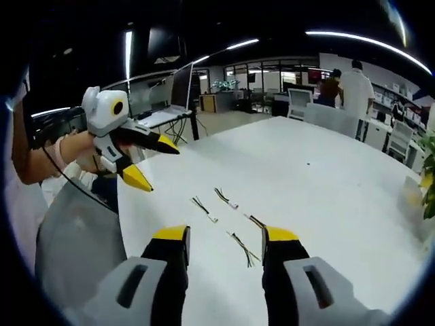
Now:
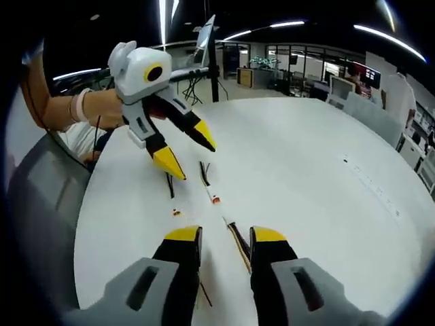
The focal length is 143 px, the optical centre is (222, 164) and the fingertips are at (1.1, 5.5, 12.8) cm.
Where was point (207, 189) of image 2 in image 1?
[229, 203]
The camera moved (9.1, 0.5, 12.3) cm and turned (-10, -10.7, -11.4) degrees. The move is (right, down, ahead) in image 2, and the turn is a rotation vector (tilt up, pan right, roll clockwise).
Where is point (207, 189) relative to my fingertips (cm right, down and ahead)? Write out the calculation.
In image 1: (229, 203)
Lens distortion: small
With the camera's turn undone = (229, 203) rotated by (10, 10.7, 11.4) degrees = (250, 181)
Disparity in x = 250 - 207 = 43 px
Pixels from centre = 250 - 222 = 28 px
Depth = (focal length × move right - pixels from centre × move ahead) / disparity = (143 × 9.1 - 28 × 12.3) / 43 = (1301.3 - 344.4) / 43 = 956.9 / 43 = 22.3 cm
Right of the camera = (x - centre x) × depth / focal length = (207 - 222) × 22.3 / 143 = -2.3 cm
Down from the camera = (y - centre y) × depth / focal length = (189 - 164) × 22.3 / 143 = 3.9 cm
From the fingertips = (right, down, depth) - fingertips = (-2.3, 3.9, 22.3) - (1.1, 5.5, 12.8) = (-3.4, -1.6, 9.5) cm
If I closed now, would that point be between the fingertips? no
